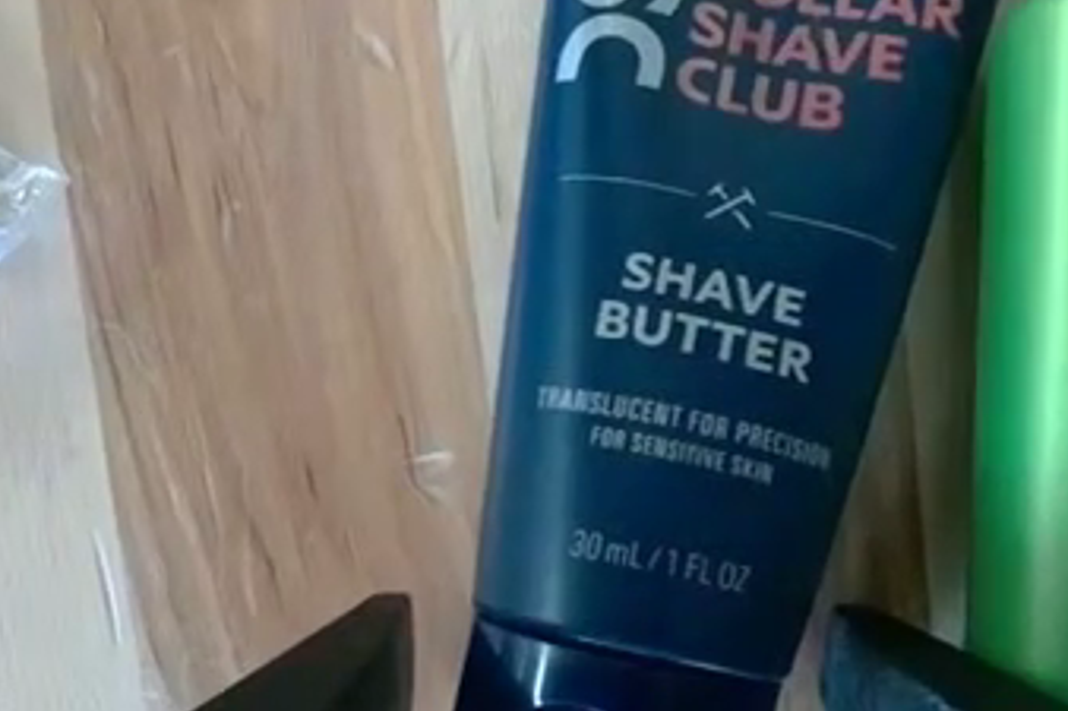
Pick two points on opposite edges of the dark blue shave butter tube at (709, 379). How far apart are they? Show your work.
Physical size ≈ 3.2 cm
Endpoints: (506, 353), (873, 401)
Size in pixels = √((873 - 506)² + (401 - 353)²) = 370 px
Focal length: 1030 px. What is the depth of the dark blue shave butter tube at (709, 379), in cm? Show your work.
Distance = focal length × physical size / size in pixels = 1030 × 3.2 / 370 = 8.9 cm
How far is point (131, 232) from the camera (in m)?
0.110
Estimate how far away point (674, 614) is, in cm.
8.3
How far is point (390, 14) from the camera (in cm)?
10.5
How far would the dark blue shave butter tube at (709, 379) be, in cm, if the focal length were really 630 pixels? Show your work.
Distance = focal length × physical size / size in pixels = 630 × 3.2 / 370 = 5.4 cm
